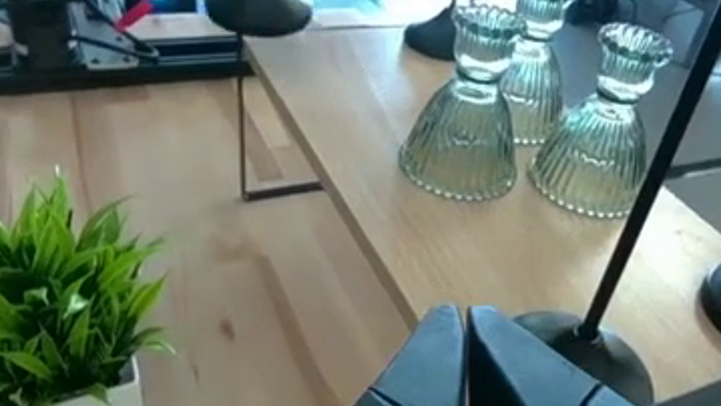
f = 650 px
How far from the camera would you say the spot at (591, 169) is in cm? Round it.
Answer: 35 centimeters
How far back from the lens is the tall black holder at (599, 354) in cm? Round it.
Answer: 24 centimeters
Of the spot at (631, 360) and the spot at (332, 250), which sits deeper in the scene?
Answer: The spot at (332, 250)
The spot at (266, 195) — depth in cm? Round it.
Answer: 58 centimeters
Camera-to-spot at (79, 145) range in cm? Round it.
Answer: 62 centimeters
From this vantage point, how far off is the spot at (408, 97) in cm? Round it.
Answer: 44 centimeters
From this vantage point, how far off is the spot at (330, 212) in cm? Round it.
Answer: 57 centimeters
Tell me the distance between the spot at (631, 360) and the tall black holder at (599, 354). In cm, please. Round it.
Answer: 2 centimeters
